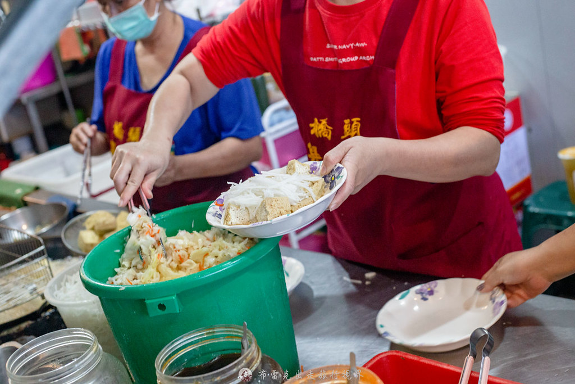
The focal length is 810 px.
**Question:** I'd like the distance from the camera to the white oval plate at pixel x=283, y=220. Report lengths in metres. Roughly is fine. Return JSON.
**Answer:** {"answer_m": 1.1}

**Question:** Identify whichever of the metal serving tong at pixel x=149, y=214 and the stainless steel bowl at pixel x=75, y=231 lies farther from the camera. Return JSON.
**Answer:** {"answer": "stainless steel bowl"}

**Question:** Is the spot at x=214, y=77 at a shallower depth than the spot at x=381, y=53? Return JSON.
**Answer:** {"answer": false}

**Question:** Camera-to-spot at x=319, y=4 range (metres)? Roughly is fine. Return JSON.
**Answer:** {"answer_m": 1.5}

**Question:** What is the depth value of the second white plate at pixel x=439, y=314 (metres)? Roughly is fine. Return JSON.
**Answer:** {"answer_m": 1.3}

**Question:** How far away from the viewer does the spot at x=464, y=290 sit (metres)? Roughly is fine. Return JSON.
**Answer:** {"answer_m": 1.3}

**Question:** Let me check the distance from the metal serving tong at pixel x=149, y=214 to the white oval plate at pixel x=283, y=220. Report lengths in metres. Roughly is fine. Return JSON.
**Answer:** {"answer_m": 0.3}

